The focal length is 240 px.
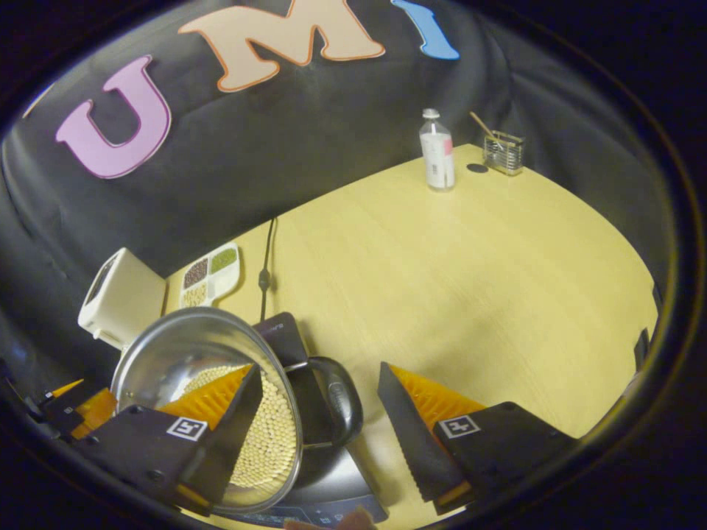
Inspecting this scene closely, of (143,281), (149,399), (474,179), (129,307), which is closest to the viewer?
(149,399)

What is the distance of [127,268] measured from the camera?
0.302 metres

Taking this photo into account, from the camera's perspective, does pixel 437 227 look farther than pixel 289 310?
Yes

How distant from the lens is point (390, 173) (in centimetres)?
54.8

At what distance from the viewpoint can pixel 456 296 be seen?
0.299 meters

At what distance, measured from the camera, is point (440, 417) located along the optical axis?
7.9cm

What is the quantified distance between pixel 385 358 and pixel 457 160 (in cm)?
58.2

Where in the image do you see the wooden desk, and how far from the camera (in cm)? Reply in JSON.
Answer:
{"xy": [474, 271], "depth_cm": 31.7}

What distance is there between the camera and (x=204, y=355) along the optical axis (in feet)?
0.735

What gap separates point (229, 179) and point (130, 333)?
0.395 metres

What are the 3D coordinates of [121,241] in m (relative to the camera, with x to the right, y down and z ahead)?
(-0.533, -0.069, 0.345)

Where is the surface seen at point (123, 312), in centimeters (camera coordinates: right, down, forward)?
(-38.2, 9.0, 24.6)

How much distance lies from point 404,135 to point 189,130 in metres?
0.485

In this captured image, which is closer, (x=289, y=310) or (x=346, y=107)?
(x=289, y=310)

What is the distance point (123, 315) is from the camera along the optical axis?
0.244 metres

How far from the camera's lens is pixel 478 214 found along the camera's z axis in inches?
15.47

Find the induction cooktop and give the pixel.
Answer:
(319,470)

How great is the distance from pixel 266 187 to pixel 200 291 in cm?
28.5

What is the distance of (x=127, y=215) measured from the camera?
0.325 m
